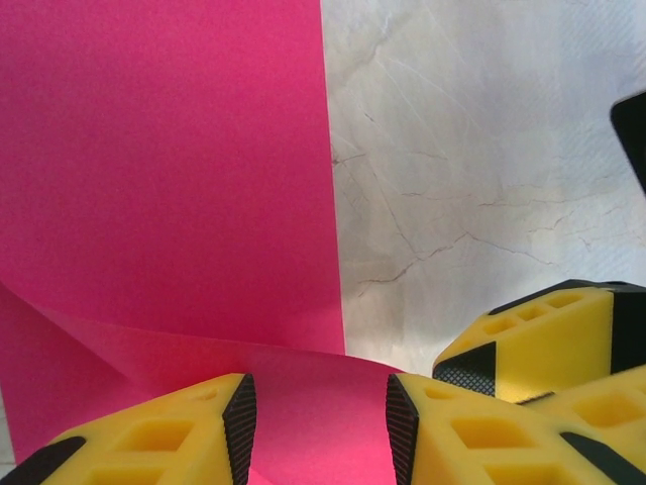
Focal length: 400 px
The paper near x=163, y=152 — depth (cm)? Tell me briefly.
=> The depth is 10.2 centimeters.
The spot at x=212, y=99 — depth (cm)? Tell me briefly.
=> The depth is 10.9 centimeters.
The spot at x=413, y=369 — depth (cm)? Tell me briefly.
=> The depth is 16.7 centimeters.
